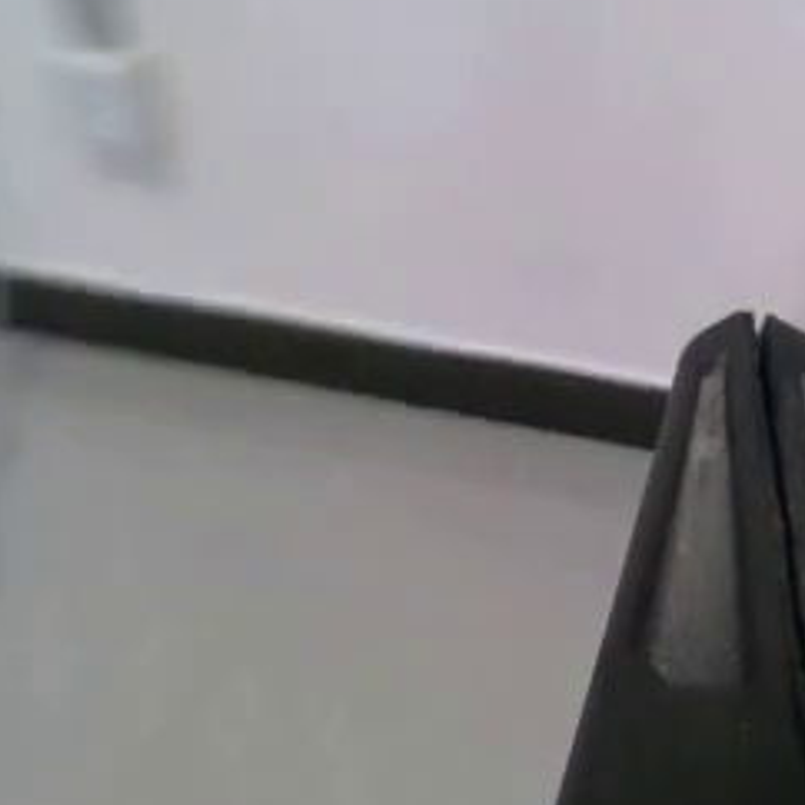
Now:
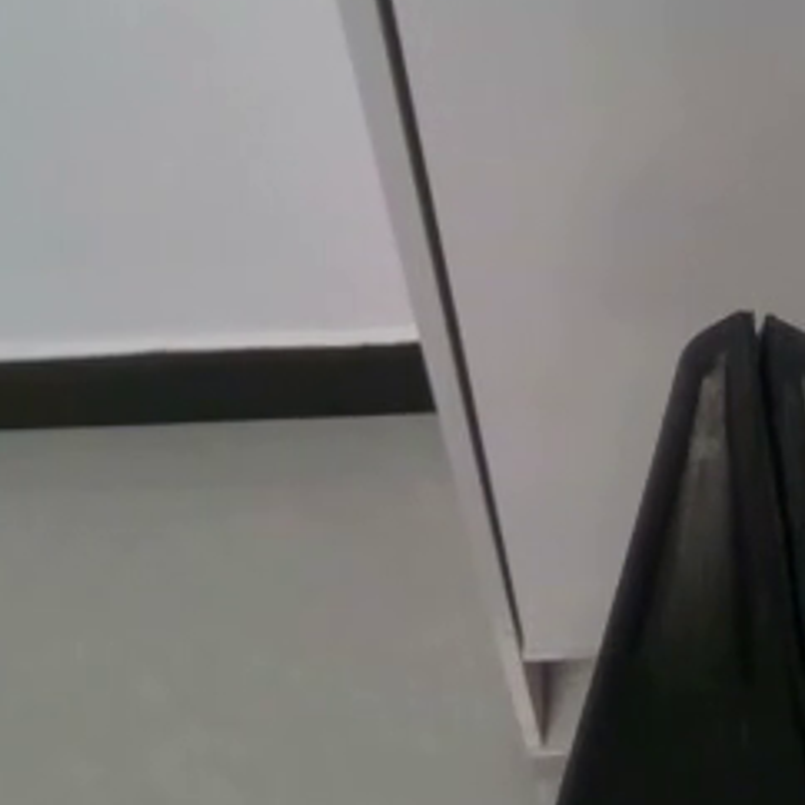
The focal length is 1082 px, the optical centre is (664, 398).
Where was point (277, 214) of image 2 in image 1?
[653, 275]
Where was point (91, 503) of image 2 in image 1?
[444, 468]
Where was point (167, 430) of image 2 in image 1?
[506, 427]
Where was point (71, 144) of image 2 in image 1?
[532, 199]
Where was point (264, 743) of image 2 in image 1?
[562, 664]
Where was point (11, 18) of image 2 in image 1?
[533, 109]
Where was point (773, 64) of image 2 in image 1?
out of view
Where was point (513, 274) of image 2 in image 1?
out of view
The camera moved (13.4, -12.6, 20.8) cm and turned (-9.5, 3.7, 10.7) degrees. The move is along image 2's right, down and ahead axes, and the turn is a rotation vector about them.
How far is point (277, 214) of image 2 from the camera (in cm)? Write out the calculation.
Match in image 1: (653, 275)
Lens distortion: small
Without the rotation = (653, 275) rotated by (9.5, -3.7, -10.7) degrees = (541, 99)
Disparity in x = 541 − 277 = 264 px
Pixels from centre = 541 − 664 = -123 px
Depth = (focal length × move right − pixels from centre × move ahead) / disparity = (1082 × 13.4 − (-123) × 20.8) / 264 = (14498.8 − (-2558.4)) / 264 = 17057.2 / 264 = 64.6 cm
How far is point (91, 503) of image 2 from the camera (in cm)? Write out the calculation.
Match in image 1: (444, 468)
Lens distortion: small
Without the rotation = (444, 468) rotated by (9.5, -3.7, -10.7) degrees = (371, 336)
Disparity in x = 371 − 91 = 280 px
Pixels from centre = 371 − 664 = -293 px
Depth = (focal length × move right − pixels from centre × move ahead) / disparity = (1082 × 13.4 − (-293) × 20.8) / 280 = (14498.8 − (-6094.4)) / 280 = 20593.2 / 280 = 73.5 cm
